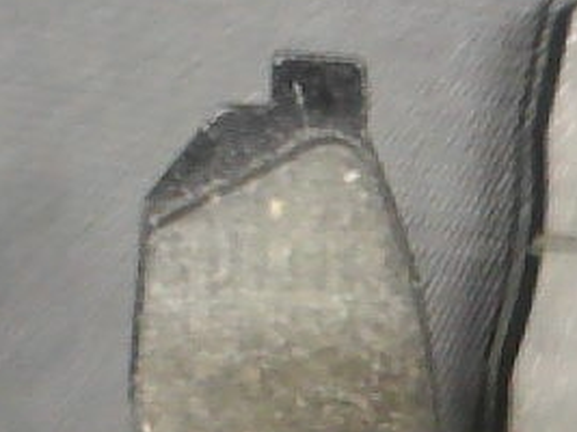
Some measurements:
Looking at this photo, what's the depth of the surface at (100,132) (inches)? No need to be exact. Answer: Around 7 in.
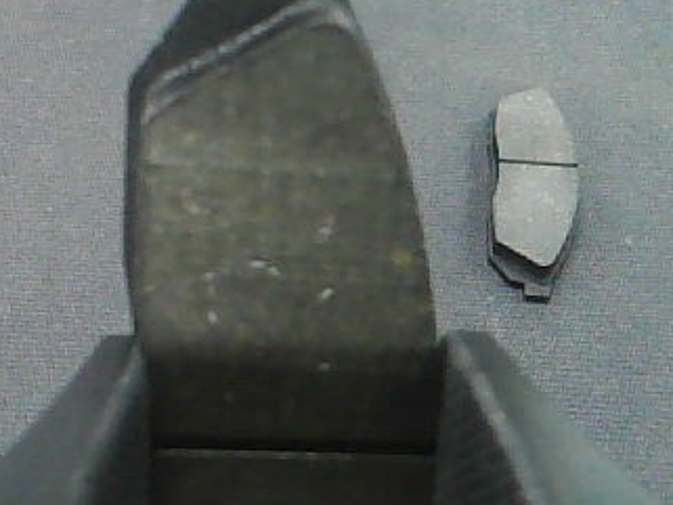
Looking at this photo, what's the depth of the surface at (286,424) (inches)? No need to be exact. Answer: Around 5 in.
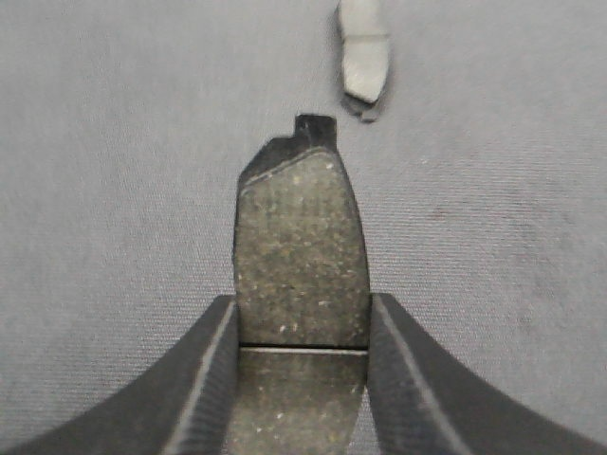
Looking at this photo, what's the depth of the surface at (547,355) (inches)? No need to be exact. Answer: Around 11 in.
